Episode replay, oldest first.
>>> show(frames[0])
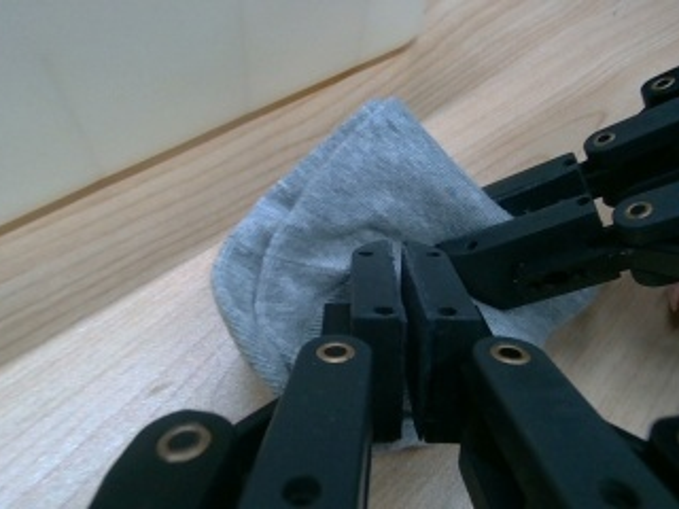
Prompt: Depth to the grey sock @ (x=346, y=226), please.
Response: around 10.1 cm

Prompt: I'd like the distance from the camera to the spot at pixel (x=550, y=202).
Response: around 11.8 cm

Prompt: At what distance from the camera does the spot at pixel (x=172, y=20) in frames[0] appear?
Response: around 13.0 cm

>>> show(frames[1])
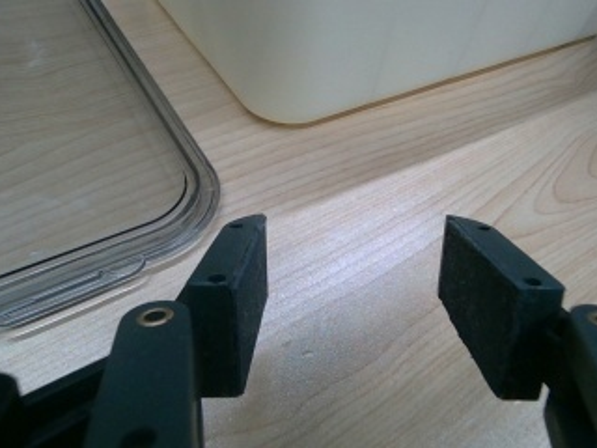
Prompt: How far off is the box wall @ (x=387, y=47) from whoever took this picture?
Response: around 17.2 cm

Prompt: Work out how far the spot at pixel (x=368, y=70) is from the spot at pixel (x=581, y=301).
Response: around 12.4 cm

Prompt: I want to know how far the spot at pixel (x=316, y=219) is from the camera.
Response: around 15.4 cm

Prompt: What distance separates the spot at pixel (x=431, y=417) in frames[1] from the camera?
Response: around 11.2 cm

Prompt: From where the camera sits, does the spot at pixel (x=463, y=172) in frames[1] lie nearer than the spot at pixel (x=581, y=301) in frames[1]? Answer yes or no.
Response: no

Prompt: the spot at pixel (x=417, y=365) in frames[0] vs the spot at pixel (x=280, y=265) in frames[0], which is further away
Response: the spot at pixel (x=280, y=265) in frames[0]

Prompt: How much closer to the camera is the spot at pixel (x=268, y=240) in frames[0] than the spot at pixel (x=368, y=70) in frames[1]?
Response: 7.5 cm

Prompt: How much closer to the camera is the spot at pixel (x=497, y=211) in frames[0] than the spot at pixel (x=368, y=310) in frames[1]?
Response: 2.5 cm

